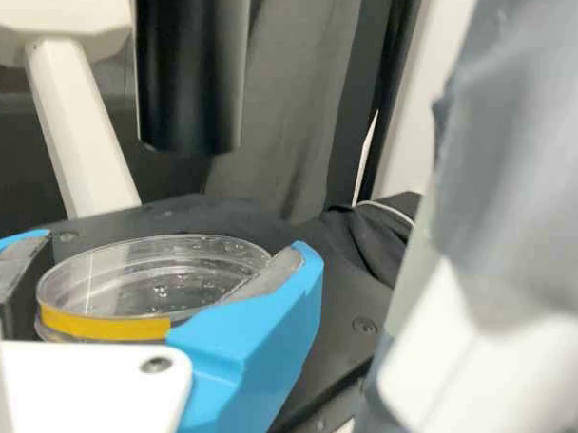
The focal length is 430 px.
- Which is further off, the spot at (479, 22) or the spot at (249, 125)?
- That's the spot at (249, 125).
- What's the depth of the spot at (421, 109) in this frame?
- Depth: 106 centimetres.
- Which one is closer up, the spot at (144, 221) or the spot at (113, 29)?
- The closer one is the spot at (144, 221).
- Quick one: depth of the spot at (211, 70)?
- It's roughly 16 centimetres from the lens.
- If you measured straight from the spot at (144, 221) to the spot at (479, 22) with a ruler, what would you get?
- Estimated: 25 centimetres.
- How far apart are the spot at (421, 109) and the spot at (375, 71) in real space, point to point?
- Around 16 centimetres, point to point.
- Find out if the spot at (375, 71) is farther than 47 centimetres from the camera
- Yes
